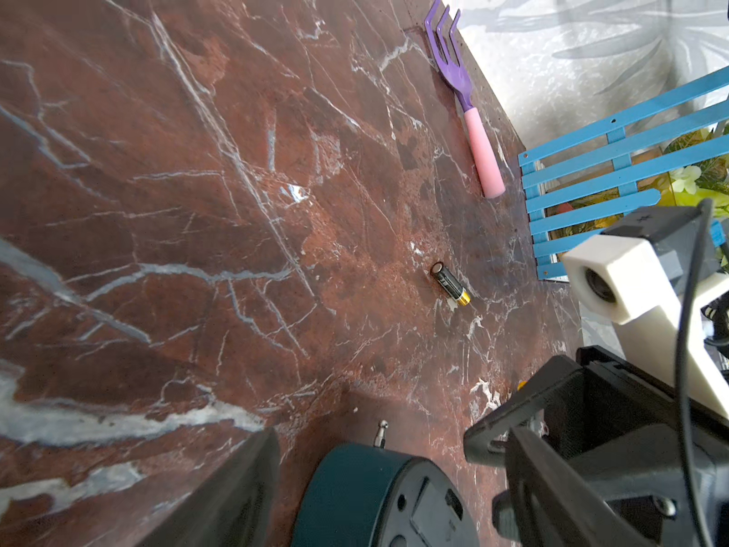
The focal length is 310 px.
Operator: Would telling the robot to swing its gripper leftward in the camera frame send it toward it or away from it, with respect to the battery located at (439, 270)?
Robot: away from it
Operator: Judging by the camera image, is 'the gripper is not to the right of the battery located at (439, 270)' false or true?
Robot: true
